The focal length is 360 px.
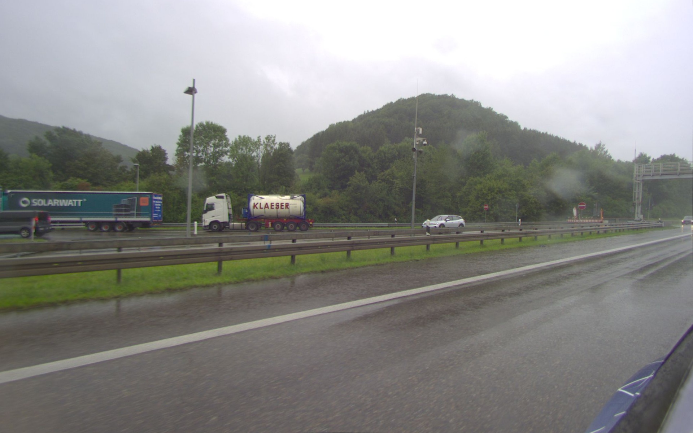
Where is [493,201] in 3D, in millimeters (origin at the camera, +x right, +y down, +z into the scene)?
(22787, -1588, 53950)

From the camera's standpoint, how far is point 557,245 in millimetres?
17461

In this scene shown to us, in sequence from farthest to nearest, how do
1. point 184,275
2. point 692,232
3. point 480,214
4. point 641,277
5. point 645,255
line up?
1. point 480,214
2. point 692,232
3. point 645,255
4. point 641,277
5. point 184,275

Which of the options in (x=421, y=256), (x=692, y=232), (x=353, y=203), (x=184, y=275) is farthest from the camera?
(x=353, y=203)

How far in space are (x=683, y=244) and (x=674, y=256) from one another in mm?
7547

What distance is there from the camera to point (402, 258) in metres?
11.4

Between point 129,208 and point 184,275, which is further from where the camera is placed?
point 129,208

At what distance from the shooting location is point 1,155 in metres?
62.6

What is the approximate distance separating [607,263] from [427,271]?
20.1 ft

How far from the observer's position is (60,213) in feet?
116

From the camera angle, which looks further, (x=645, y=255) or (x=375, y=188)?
(x=375, y=188)

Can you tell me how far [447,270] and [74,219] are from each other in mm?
40038

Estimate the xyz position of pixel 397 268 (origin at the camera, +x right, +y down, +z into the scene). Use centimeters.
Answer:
(151, 146, 971)

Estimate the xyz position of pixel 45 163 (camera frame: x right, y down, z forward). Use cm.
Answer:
(-5361, -844, 6474)

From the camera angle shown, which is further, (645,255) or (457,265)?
(645,255)

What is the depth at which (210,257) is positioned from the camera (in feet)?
25.6

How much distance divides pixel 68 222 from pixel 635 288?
43593 millimetres

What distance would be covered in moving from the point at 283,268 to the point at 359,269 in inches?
85.0

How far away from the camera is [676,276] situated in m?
8.64

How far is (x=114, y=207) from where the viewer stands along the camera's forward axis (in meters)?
36.2

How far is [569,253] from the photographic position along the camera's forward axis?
45.3ft

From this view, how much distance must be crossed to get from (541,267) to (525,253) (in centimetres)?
395

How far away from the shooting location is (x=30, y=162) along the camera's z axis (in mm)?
63032
